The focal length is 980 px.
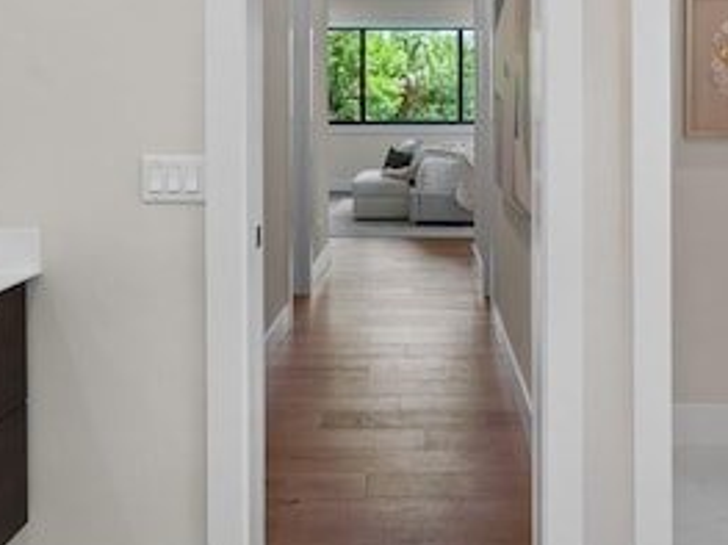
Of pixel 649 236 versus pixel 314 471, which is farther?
pixel 314 471

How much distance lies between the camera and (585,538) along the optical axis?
235 cm

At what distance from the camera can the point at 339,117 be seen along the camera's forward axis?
38.8 feet

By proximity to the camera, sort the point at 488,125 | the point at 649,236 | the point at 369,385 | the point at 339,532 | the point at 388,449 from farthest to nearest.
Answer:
the point at 488,125
the point at 369,385
the point at 388,449
the point at 339,532
the point at 649,236

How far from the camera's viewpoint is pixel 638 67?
2.14m

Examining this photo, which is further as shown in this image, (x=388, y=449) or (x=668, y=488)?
(x=388, y=449)

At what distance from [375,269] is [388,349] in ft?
7.71

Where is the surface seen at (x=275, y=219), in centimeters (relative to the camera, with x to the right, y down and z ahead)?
(-43, -27, 492)

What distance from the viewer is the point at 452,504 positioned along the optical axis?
9.93 feet

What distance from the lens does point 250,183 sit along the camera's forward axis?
2.35 m

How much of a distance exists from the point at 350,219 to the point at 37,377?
7351 mm

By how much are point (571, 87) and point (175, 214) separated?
95cm

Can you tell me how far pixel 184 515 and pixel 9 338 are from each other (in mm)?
571

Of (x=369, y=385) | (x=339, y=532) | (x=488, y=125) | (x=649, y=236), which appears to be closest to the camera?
(x=649, y=236)

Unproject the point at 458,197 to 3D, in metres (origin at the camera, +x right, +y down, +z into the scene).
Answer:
(0.87, -0.69, 8.93)

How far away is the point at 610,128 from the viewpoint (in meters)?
2.19

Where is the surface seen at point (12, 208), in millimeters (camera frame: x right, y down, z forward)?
(-804, -154, 2317)

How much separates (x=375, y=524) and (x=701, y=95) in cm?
178

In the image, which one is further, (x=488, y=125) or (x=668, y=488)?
(x=488, y=125)

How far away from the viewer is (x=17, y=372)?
2321 mm

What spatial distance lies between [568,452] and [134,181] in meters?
1.17

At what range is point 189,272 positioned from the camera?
2317 mm

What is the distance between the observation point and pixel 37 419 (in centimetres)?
240
